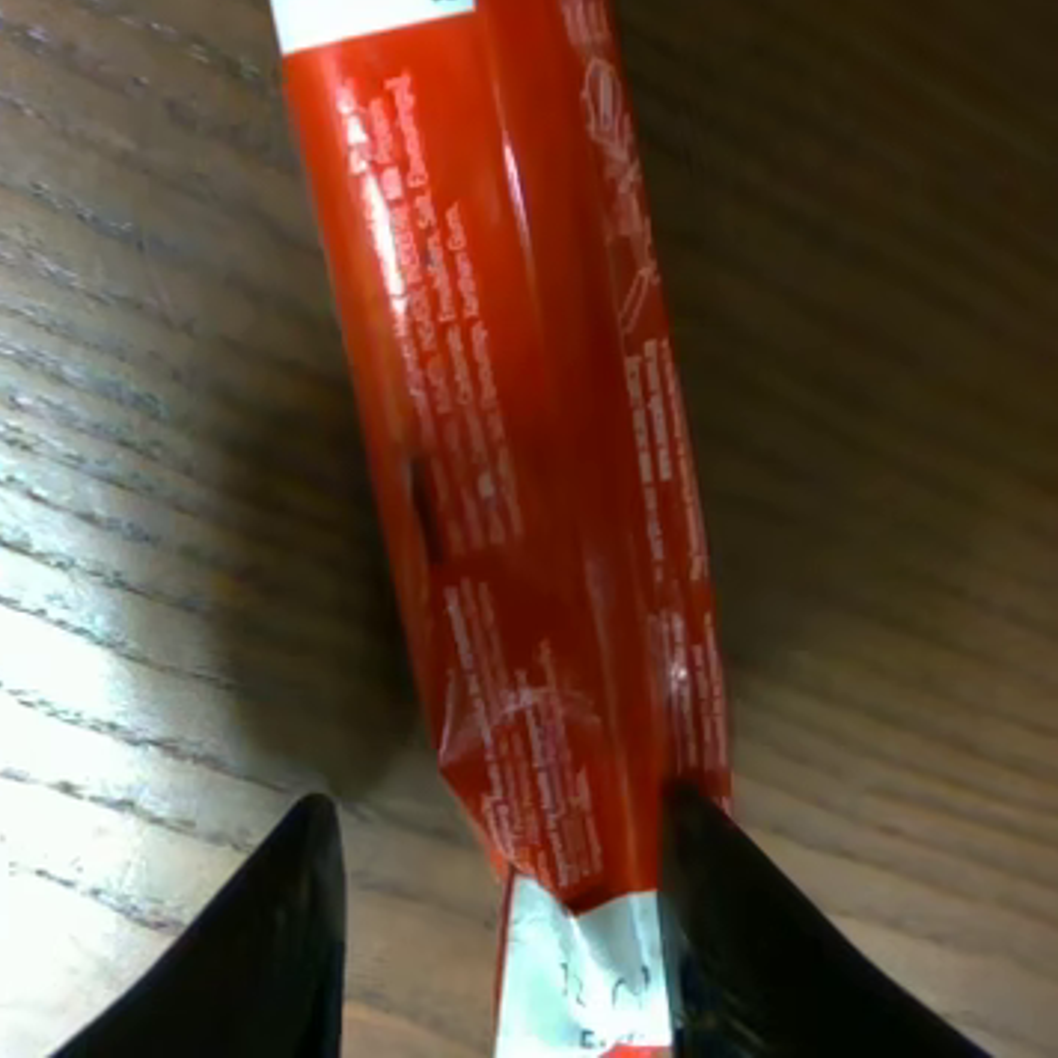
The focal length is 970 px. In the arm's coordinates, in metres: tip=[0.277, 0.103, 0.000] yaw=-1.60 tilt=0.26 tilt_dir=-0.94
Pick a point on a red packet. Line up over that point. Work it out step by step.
Red packet: at (456, 81)
Where the gripper would land: (474, 872)
Offset right in the picture ≈ -0.002 m
Offset up in the picture ≈ 0.071 m
Picture right, in the arm's axes = (cos(yaw), sin(yaw)) = (cos(-1.60), sin(-1.60)) = (-0.029, -1.000)
Picture up, in the arm's axes = (-sin(yaw), cos(yaw)) = (1.000, -0.029)
Move = offset right * picture right + offset up * picture up = -0.002 * (-0.029, -1.000) + 0.071 * (1.000, -0.029) = (0.071, 0.000) m
New position = tip + move = (0.277, 0.103) + (0.071, 0.000) = (0.348, 0.103) m
Distance to move = sqrt(0.071^2 + 0.000^2) = 0.071 m
Already lined up (within 0.02 m)? 0.071 >= 0.02, so no
